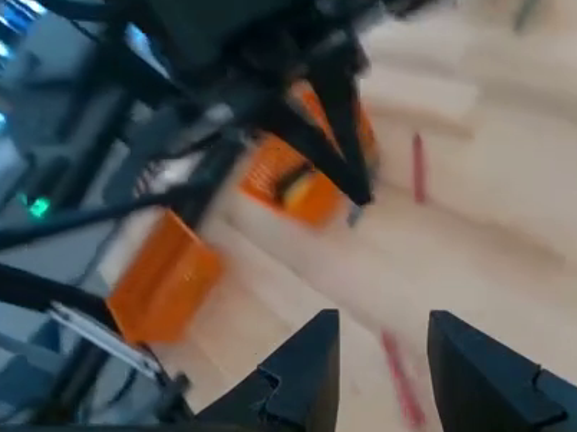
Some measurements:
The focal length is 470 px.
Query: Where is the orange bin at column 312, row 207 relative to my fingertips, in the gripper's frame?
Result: Left: 4.9 cm, down: 8.0 cm, forward: 39.6 cm.
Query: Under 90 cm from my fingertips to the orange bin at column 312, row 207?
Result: Yep.
